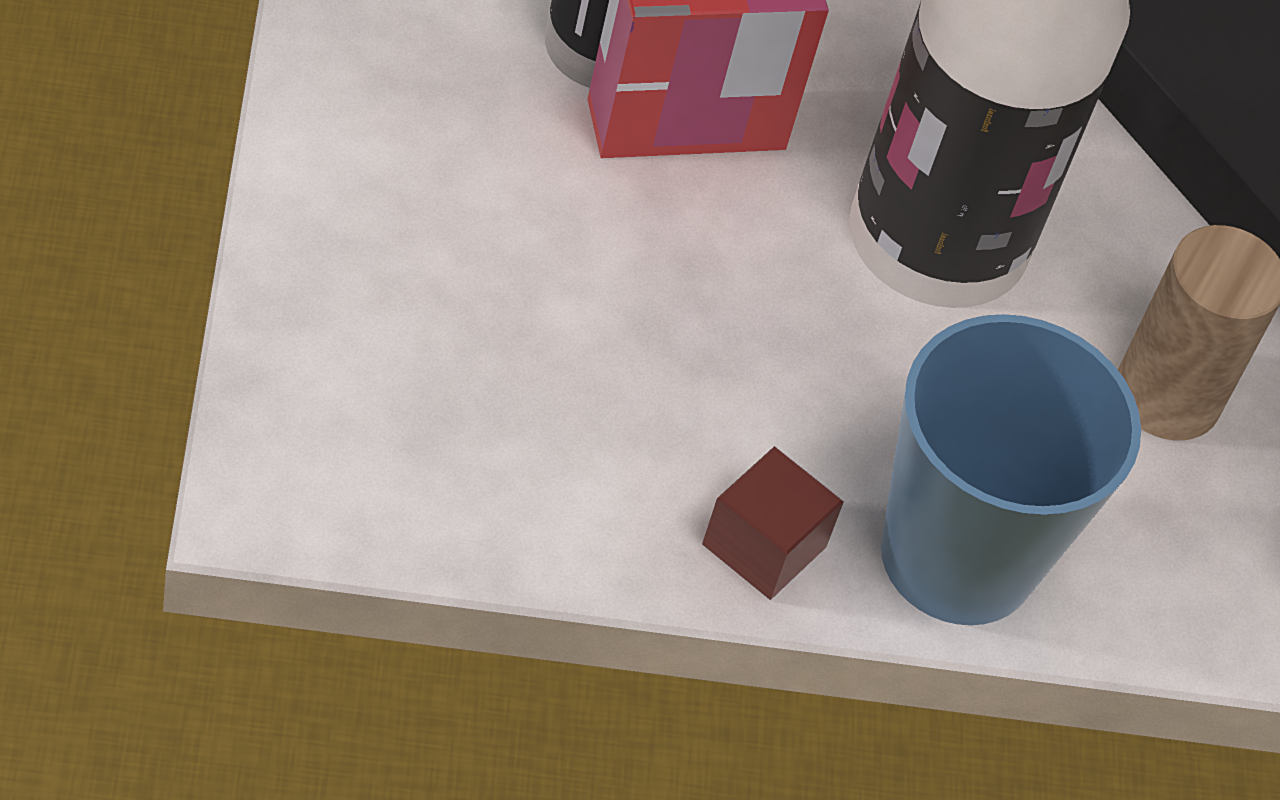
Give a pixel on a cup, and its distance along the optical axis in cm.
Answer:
(1009, 444), 107.1 cm

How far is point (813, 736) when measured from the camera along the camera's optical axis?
1818 millimetres

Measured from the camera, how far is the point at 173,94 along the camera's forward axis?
2.01 meters

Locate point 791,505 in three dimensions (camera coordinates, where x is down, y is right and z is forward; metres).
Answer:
(0.034, 0.049, 1.046)

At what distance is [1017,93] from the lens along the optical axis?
3.434 feet

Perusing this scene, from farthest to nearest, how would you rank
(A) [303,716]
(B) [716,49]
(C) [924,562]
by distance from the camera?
(A) [303,716] → (B) [716,49] → (C) [924,562]

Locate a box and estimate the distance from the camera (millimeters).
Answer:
[702, 75], 1126 millimeters

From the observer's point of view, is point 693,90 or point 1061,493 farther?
point 693,90

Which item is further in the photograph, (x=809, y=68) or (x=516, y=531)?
(x=809, y=68)

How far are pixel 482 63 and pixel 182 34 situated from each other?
904 millimetres

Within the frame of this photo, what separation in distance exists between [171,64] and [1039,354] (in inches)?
42.88

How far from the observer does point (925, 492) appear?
1.01 m

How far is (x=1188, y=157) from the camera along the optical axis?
3.862 feet

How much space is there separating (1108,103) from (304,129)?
0.30 meters

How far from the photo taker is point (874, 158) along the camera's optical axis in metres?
1.12

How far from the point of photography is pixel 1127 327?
45.26 inches

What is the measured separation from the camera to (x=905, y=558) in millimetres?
1050

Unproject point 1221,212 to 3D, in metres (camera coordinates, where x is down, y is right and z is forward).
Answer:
(-0.069, 0.213, 1.173)
